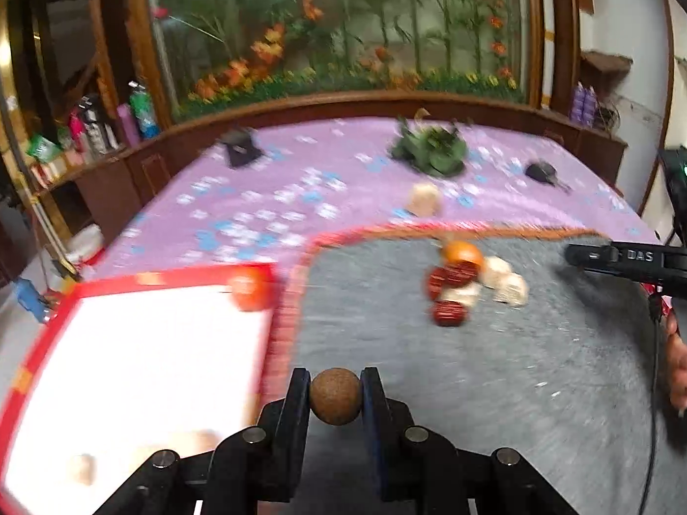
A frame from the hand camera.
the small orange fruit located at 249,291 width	4 cm
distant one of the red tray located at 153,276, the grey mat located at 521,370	the red tray
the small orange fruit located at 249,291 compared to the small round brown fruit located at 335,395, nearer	the small round brown fruit
